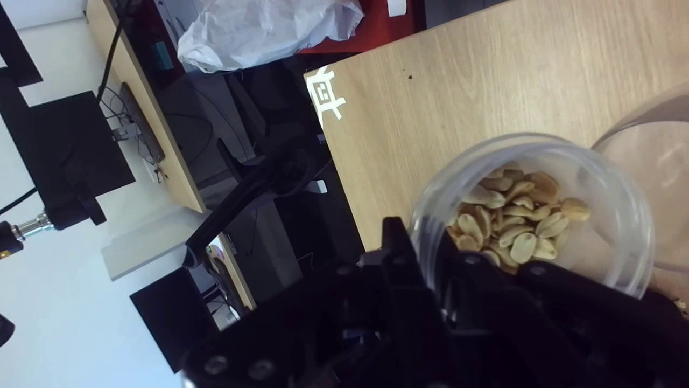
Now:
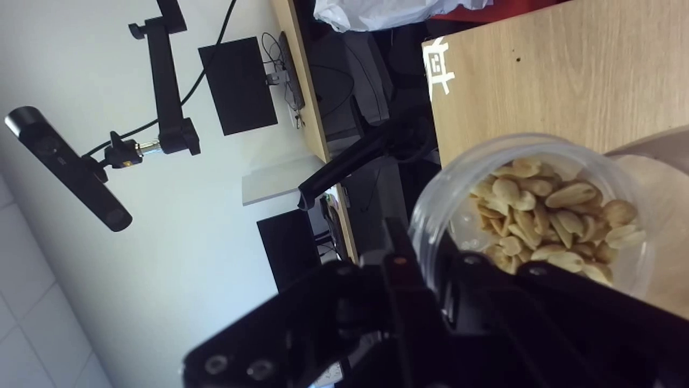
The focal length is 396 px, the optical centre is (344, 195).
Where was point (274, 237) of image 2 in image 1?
[153, 307]
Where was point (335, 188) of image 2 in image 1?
[218, 237]
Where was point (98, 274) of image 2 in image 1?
out of view
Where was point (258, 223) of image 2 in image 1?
[132, 297]
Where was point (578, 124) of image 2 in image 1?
[477, 126]
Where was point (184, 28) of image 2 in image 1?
[39, 79]
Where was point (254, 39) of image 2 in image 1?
[89, 93]
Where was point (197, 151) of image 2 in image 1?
[101, 218]
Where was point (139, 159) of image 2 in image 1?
[19, 245]
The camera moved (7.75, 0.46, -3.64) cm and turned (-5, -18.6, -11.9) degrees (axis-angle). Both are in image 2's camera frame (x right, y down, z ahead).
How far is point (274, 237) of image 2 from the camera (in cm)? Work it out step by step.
Same point in image 1: (153, 307)
Lens distortion: small
With the camera's turn undone = (153, 307) rotated by (5, 18.6, 11.9) degrees = (282, 237)
Disparity in x = 282 - 274 = 8 px, too small to triangulate
Depth by eye ~ 303.6 cm
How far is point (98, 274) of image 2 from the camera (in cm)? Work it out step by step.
Same point in image 1: out of view, so can't triangulate
Depth by eye ~ 290.0 cm
